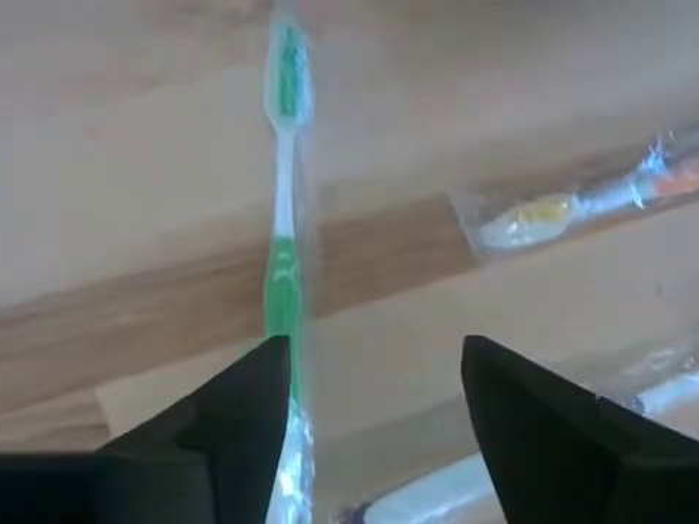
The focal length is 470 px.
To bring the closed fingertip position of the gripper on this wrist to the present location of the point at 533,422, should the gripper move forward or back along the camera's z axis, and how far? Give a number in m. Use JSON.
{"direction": "back", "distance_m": 0.034}

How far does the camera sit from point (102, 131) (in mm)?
147

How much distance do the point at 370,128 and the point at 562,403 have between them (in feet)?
0.356

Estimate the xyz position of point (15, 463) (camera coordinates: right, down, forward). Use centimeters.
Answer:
(-2.4, 1.5, 3.3)

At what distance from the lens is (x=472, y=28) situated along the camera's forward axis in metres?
0.154

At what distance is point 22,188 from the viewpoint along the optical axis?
0.480ft

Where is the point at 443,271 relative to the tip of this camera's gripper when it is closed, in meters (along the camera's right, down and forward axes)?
(0.024, -0.017, 0.054)

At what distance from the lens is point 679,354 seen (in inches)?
6.94

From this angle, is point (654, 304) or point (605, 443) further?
point (654, 304)

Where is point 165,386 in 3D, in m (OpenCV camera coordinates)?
(-0.063, 0.042, 0.158)

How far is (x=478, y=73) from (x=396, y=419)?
0.122 metres

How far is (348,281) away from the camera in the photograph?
16.0cm

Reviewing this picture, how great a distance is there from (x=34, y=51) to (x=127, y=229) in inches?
2.36

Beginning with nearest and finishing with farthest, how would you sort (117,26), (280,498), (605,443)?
1. (605,443)
2. (117,26)
3. (280,498)

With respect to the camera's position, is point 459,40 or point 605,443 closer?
point 605,443

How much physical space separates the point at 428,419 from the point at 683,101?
0.143m

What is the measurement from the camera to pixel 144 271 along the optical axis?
153 mm

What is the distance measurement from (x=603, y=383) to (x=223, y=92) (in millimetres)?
169

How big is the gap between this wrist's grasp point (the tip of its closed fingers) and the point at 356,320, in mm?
53

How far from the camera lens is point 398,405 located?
168 millimetres

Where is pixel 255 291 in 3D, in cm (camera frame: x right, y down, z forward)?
(-3.1, 1.0, 15.8)

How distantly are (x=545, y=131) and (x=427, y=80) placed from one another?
0.145 ft

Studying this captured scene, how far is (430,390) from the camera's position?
168 millimetres

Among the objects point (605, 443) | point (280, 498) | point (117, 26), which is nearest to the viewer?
point (605, 443)

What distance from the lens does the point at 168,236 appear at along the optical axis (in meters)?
0.153

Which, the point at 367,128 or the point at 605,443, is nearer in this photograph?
the point at 605,443

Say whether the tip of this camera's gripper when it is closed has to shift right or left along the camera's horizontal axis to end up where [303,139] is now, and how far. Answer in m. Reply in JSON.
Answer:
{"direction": "left", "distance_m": 0.023}
